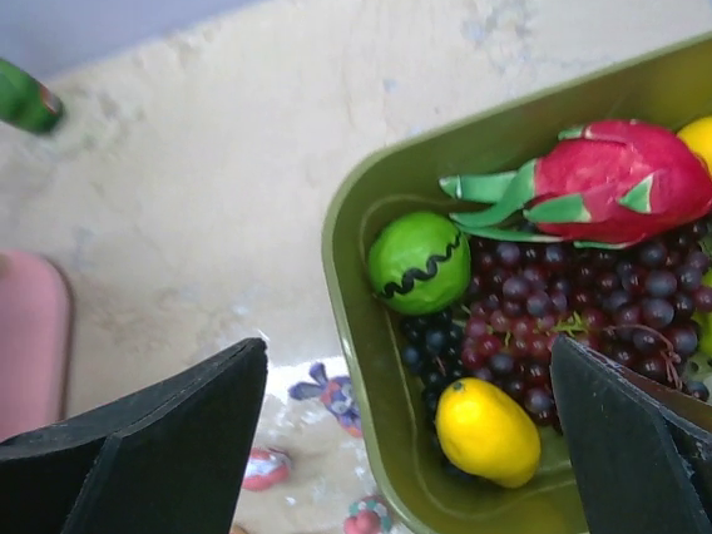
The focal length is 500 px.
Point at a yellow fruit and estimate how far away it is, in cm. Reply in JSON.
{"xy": [489, 438], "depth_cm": 34.3}
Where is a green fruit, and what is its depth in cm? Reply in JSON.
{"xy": [419, 257], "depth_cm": 36.1}
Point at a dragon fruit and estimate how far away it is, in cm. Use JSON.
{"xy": [619, 182], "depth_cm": 32.2}
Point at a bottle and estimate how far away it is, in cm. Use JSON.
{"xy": [31, 107], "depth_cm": 60.7}
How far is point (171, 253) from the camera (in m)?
0.569
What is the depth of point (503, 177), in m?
0.404
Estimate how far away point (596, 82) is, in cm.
33.0
